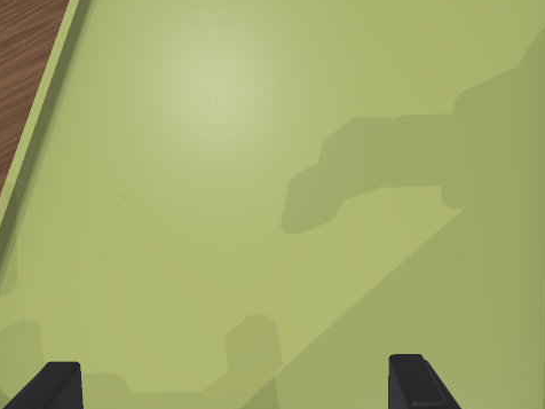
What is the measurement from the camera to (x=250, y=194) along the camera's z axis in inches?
9.76

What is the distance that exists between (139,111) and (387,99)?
0.328ft

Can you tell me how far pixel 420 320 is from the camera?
231 mm

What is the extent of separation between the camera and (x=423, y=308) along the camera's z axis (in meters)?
0.233

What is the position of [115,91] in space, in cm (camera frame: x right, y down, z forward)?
(-6.4, -4.6, 26.3)

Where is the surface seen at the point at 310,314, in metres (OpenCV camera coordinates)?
(0.014, 0.039, 0.232)

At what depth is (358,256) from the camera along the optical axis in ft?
0.786

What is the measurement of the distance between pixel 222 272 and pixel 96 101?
87 millimetres

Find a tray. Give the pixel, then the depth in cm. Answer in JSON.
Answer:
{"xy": [293, 188], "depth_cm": 24.9}

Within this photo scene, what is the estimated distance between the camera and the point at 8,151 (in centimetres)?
25.8

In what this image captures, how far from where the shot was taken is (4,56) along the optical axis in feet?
0.894

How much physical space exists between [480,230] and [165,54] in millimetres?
144

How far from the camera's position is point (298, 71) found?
0.872 ft

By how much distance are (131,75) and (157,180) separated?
4.8 centimetres

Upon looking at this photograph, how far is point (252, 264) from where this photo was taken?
239 millimetres
